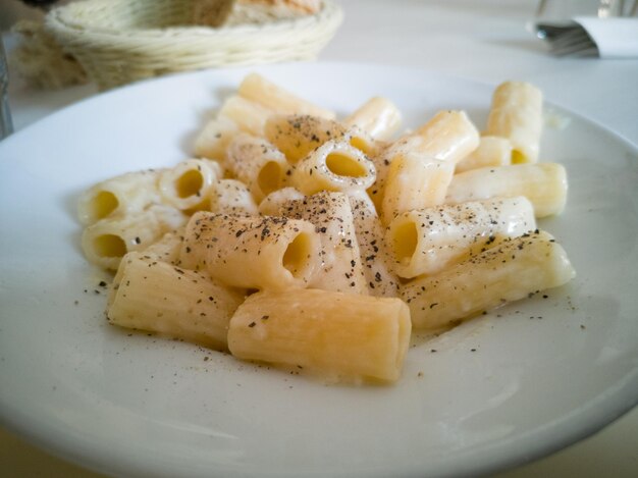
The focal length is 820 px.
[request] From the camera's point of view, is the silver utensil at (567, 39) or the pasta tube at (324, 332) farther away?
[reply] Looks like the silver utensil.
[request] wondering how long the pasta tube at (324, 332) is
I need it in inches.
[reply] It's about 2in long.
[request] Does the silver utensil at (567, 39) surpass 0.4in in width?
[reply] Yes
